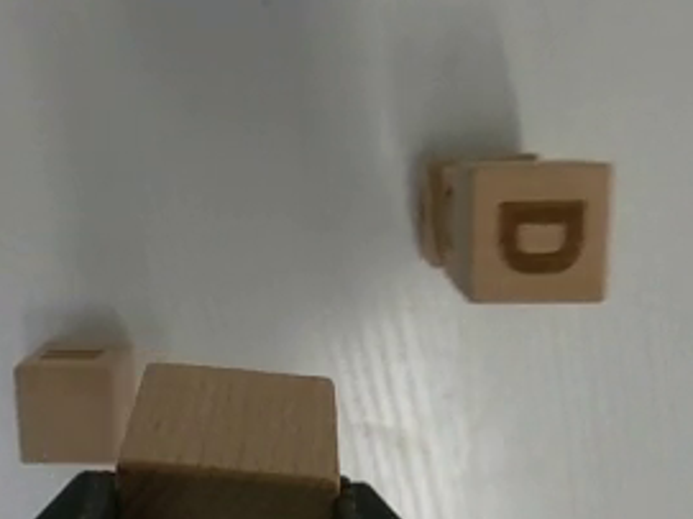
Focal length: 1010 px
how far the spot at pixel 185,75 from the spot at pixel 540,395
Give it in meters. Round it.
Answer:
Best guess: 0.14 meters.
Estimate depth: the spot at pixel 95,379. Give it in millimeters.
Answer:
282 millimeters, roughly.
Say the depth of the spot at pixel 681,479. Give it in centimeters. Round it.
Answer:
Estimated at 32 centimeters.
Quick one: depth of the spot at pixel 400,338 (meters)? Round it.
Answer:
0.31 meters.
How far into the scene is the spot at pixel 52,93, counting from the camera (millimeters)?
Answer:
Roughly 298 millimeters from the viewpoint.
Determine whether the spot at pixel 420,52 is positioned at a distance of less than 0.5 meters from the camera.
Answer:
Yes
